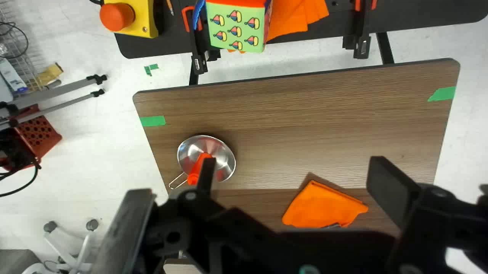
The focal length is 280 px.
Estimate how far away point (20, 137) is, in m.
1.41
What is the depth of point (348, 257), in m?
0.08
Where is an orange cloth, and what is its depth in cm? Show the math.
Location: (321, 207)
Opposite edges: (293, 199), (349, 224)
Size in the image = sqrt((349 - 293)**2 + (224 - 199)**2) = 61 px
Real size ~ 15.1 cm
Distance from the camera = focal length * real size / size in the image = 280 * 15.1 / 61 = 69.3 cm
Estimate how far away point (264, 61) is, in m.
1.16
